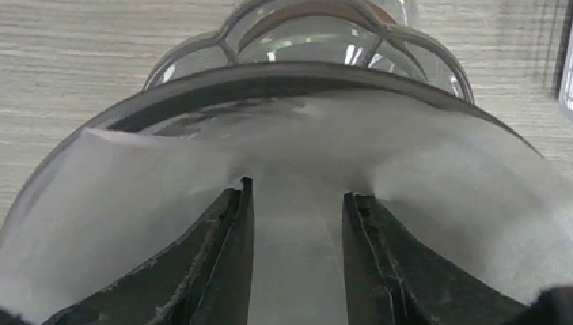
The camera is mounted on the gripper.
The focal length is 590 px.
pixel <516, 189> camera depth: 14 centimetres
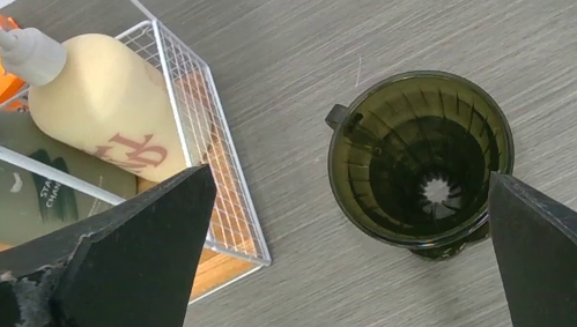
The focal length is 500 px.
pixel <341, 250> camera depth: 36 centimetres
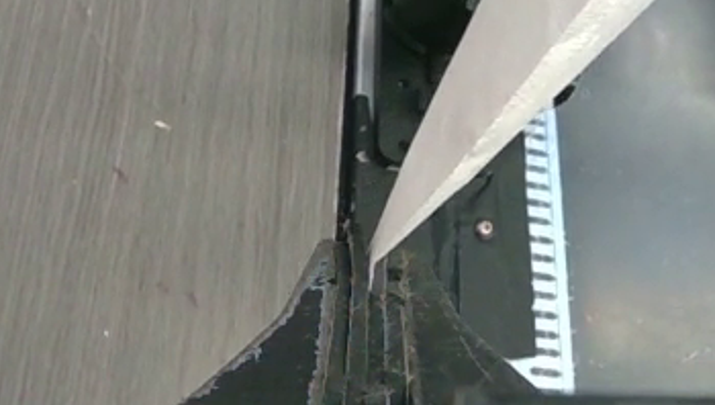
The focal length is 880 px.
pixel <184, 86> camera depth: 48 centimetres
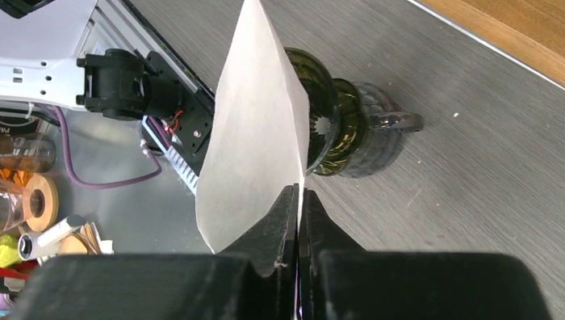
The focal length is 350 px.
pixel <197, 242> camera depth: 55 centimetres
